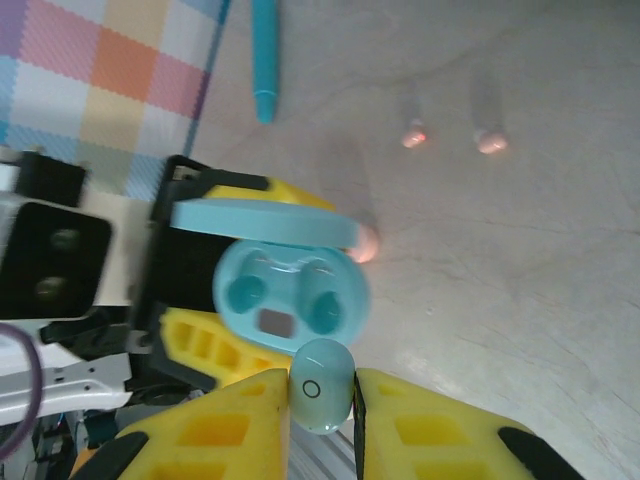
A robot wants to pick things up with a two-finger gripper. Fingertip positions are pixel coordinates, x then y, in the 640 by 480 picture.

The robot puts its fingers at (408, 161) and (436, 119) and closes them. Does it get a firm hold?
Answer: No

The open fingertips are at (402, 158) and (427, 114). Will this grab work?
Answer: Yes

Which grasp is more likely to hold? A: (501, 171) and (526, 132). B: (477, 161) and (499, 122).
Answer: B

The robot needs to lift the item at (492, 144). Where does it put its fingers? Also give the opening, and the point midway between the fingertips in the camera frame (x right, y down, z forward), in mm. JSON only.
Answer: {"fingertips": [[489, 166], [492, 121]], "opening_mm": 38, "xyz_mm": [146, -81, 324]}

